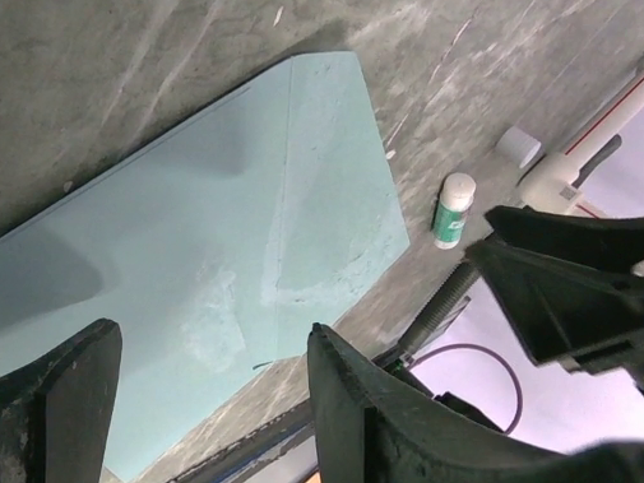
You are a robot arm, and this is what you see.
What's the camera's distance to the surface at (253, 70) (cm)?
14.7 centimetres from the camera.
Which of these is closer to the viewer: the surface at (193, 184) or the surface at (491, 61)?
The surface at (193, 184) is nearer.
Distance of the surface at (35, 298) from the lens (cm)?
The camera is 13.2 centimetres from the surface at (35, 298).
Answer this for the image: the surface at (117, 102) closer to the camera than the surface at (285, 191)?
Yes.
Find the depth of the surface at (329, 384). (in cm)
Somewhere near 11.6 centimetres.
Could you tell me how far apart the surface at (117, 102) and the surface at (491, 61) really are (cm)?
Best guess: 20.9 centimetres.
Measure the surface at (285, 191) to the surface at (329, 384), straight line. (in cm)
Around 9.3 centimetres.
